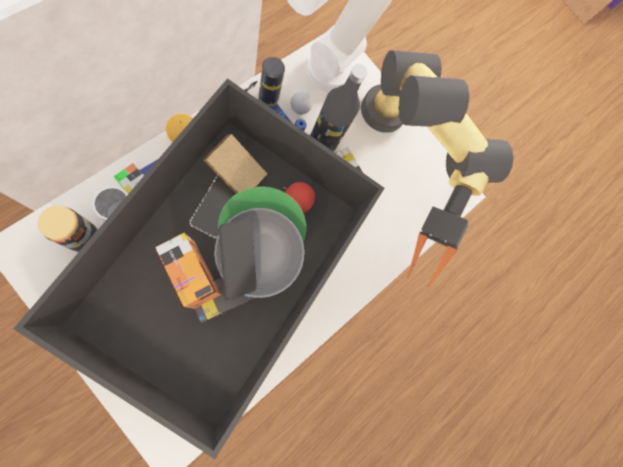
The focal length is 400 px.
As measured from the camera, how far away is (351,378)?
182.9 cm

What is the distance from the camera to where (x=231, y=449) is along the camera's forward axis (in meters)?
1.675

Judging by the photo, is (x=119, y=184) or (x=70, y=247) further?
(x=119, y=184)

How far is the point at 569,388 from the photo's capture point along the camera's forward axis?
2025 mm

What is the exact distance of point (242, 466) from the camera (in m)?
1.670

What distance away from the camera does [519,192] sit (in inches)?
87.08

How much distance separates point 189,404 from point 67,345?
0.878ft

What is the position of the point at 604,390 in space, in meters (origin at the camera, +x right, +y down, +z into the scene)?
(1.494, 0.800, 2.060)

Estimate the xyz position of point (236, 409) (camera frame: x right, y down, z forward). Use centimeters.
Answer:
(-14.0, 32.6, 75.2)

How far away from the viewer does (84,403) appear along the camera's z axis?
160.8 centimetres

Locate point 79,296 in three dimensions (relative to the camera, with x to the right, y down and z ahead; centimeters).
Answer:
(-46.7, 12.6, 81.4)

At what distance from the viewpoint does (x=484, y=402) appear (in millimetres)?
1925

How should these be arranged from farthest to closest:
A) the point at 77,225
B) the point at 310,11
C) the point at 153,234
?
1. the point at 153,234
2. the point at 310,11
3. the point at 77,225

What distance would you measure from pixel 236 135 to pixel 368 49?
1.533 meters

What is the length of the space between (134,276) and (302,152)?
45.7 cm

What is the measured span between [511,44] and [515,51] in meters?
0.048

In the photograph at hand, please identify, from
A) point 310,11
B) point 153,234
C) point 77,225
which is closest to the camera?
point 77,225

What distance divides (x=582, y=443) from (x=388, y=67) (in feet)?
6.894

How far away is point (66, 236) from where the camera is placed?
754 mm

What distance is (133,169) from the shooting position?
92.8cm

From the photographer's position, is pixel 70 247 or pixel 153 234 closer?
pixel 70 247

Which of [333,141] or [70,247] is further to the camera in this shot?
[333,141]

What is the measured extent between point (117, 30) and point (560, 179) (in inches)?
89.76
